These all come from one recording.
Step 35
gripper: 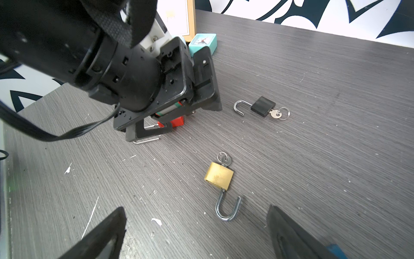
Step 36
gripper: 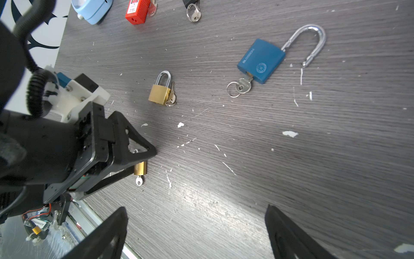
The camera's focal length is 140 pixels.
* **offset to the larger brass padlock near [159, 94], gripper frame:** 6 centimetres left; 3 centimetres up; 17 centimetres forward
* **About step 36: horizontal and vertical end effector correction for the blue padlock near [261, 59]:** 7 centimetres right; 8 centimetres up
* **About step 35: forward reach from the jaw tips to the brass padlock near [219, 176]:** 9 centimetres
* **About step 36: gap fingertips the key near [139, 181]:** 17 centimetres
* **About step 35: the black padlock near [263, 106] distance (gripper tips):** 22 centimetres
